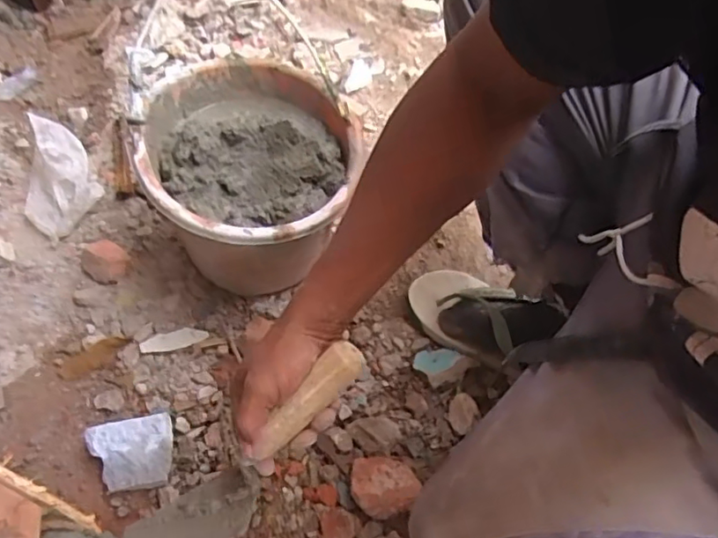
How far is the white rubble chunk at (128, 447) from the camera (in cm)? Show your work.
Edge pixels: (87, 449), (173, 433)
Physical span ≈ 9.8 cm
Apparent span = sqrt((173 - 87)^2 + (449 - 433)^2) = 87 px
Focal length ≈ 580 px
Depth = focal length * physical span / apparent span = 580 * 9.8 / 87 = 65.3 cm
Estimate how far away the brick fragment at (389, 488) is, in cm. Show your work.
Edge pixels: (350, 488), (421, 488)
Physical span ≈ 7.7 cm
Apparent span = 421 - 350 = 71 px
Depth = focal length * physical span / apparent span = 580 * 7.7 / 71 = 62.9 cm
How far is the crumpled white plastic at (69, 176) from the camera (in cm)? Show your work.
Edge pixels: (59, 123), (55, 240)
Physical span ≈ 17.7 cm
Apparent span = sqrt((59 - 55)^2 + (240 - 123)^2) = 117 px
Depth = focal length * physical span / apparent span = 580 * 17.7 / 117 = 87.7 cm
